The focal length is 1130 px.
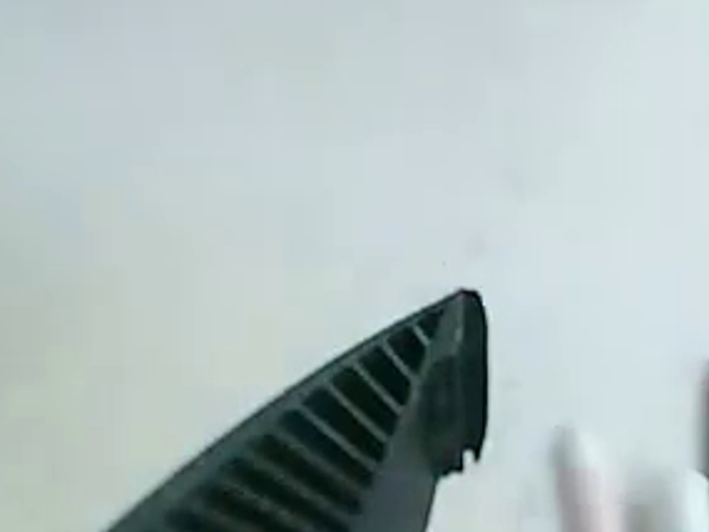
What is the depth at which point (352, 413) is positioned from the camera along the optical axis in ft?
0.37

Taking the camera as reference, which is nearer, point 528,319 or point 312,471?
point 312,471

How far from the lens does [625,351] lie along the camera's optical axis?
388 millimetres

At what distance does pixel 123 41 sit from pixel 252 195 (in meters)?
0.08

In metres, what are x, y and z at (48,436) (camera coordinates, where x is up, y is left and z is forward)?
(-0.051, 0.092, 0.371)

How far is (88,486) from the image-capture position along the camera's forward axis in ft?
1.20

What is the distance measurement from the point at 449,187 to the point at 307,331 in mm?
73

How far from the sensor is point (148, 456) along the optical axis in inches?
14.51

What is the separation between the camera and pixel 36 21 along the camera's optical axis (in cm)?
43.1

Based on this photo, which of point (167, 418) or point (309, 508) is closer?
point (309, 508)

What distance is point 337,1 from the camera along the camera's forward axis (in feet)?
1.44

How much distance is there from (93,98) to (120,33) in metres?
0.03

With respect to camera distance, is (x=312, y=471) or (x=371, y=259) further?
(x=371, y=259)

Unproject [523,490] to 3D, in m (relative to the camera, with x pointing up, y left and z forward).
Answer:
(-0.072, -0.054, 0.368)

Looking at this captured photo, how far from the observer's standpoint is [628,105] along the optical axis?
426mm

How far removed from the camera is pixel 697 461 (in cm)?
37.4

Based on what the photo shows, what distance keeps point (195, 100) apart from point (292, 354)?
0.340 feet

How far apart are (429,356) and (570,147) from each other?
308 millimetres

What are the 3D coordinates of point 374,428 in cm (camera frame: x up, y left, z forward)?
(-1.5, -0.2, 11.1)

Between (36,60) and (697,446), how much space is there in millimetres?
271

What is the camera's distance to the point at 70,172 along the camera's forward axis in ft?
1.34
